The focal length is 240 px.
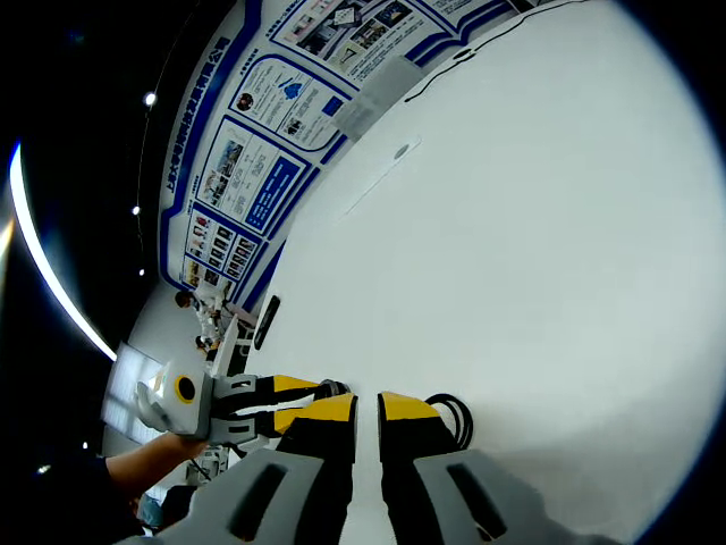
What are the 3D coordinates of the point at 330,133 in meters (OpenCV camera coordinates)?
(-0.327, -1.312, 1.829)

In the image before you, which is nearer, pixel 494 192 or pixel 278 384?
pixel 494 192

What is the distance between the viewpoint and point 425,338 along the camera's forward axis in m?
0.17

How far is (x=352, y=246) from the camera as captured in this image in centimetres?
37.7

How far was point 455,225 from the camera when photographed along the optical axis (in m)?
0.20

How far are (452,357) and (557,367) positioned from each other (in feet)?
0.24

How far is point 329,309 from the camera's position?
1.107 ft

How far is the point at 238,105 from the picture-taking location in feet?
4.92

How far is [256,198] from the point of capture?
2274 mm

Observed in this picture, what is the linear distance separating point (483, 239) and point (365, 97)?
928mm

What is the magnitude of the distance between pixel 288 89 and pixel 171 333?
13.391 ft

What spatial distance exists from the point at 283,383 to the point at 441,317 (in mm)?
166

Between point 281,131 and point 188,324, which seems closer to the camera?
point 281,131

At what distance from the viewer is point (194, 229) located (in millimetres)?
2529

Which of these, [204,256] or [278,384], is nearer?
[278,384]

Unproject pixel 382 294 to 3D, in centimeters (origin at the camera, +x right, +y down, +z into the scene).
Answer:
(1.6, 1.4, 24.9)

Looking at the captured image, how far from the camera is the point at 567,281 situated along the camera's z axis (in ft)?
0.33
